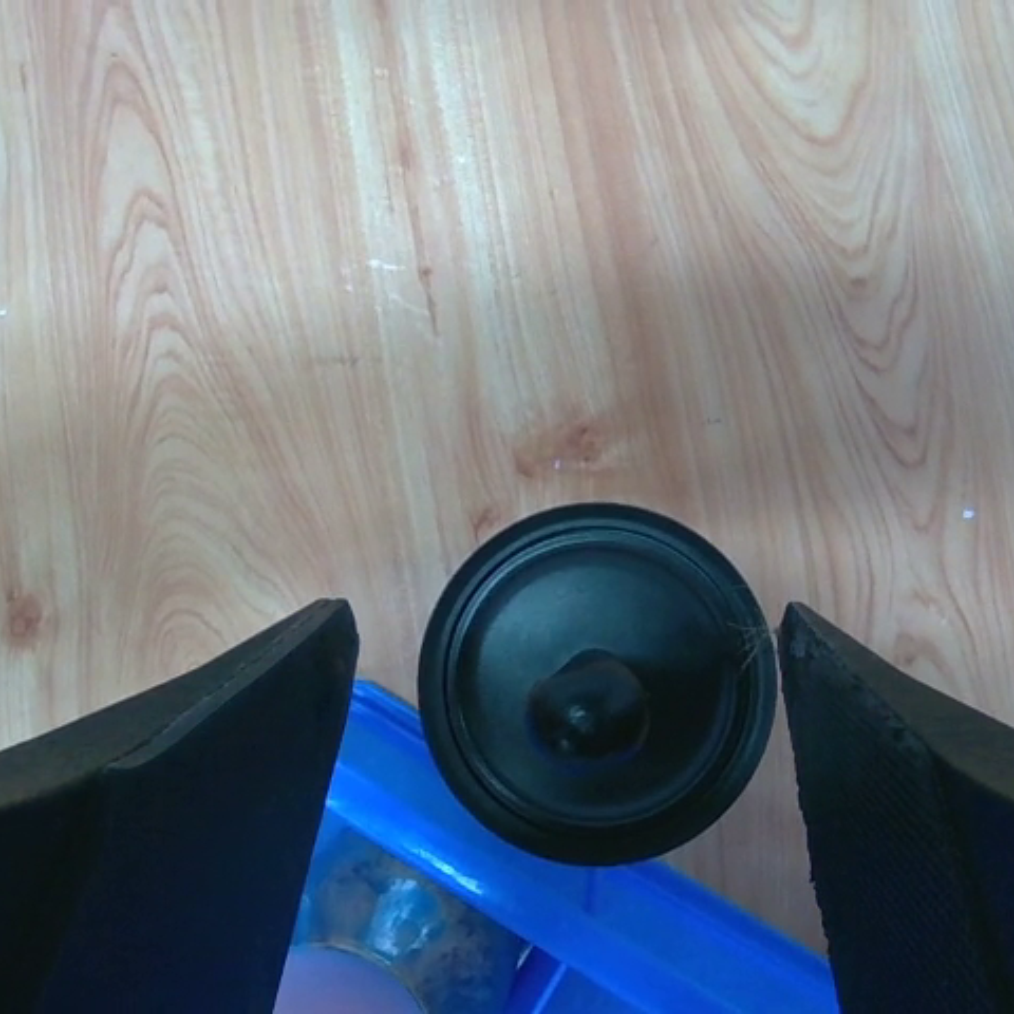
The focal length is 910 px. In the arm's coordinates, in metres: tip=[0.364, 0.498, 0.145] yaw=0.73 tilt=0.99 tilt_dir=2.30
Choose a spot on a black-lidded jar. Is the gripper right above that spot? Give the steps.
Black-lidded jar: at (594, 679)
Spot straight below the gripper: (558, 620)
Offset right in the picture ≈ 0.007 m
Offset up in the picture ≈ -0.007 m
Picture right, in the arm's axes = (cos(yaw), sin(yaw)) = (cos(0.73), sin(0.73)) = (0.745, 0.667)
Picture up, in the arm's axes = (-sin(yaw), cos(yaw)) = (-0.667, 0.745)
Move = offset right × picture right + offset up × picture up = 0.007 × (0.745, 0.667) + (-0.007) × (-0.667, 0.745) = (0.010, -0.001) m
New position = tip + move = (0.364, 0.498) + (0.010, -0.001) = (0.374, 0.497) m
Length of the move = √(0.010² + (-0.001)²) = 0.010 m
Lined up (within 0.02 m)? 0.010 < 0.02, so yes
